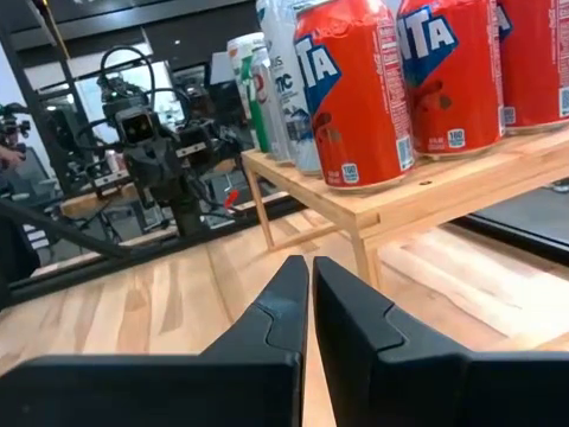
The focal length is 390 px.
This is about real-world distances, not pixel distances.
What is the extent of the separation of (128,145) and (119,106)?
2.43 inches

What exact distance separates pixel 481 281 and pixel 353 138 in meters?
0.242

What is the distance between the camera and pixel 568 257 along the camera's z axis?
404 millimetres

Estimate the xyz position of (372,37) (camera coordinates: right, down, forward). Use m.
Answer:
(0.055, -0.109, 0.237)

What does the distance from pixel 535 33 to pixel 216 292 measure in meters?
0.410

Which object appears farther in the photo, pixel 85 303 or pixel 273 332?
pixel 85 303

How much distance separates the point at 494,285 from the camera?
38.2cm

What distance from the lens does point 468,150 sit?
26.8cm

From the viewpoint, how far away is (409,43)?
0.883 feet

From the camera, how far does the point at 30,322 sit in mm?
539

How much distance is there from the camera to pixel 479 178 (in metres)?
0.251

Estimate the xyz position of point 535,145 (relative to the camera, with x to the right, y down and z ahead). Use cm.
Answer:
(17.7, -4.8, 27.1)

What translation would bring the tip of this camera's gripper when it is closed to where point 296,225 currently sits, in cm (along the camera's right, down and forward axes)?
(1.1, 0.2, 51.4)

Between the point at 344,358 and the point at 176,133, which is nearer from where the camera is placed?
the point at 344,358

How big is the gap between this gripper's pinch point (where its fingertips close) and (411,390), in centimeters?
6.4

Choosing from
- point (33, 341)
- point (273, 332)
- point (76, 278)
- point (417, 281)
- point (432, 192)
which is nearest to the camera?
point (273, 332)

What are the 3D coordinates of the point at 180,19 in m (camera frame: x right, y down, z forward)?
(-0.883, -1.653, 3.236)

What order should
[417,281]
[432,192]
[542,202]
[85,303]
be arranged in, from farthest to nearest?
[542,202] → [85,303] → [417,281] → [432,192]

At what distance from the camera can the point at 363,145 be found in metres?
0.251

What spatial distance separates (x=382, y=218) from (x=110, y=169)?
46.6 cm

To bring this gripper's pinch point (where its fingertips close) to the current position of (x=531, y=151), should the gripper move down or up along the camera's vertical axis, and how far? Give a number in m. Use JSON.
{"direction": "up", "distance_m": 0.060}

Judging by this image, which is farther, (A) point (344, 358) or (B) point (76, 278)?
(B) point (76, 278)

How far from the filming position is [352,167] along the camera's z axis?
25.7 centimetres

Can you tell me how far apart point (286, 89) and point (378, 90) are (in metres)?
0.101

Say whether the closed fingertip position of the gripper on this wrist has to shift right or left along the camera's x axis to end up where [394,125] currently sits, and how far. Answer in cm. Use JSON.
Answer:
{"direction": "right", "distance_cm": 6.2}

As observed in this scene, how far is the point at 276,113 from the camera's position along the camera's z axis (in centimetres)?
40.0

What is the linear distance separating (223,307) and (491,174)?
31.0cm
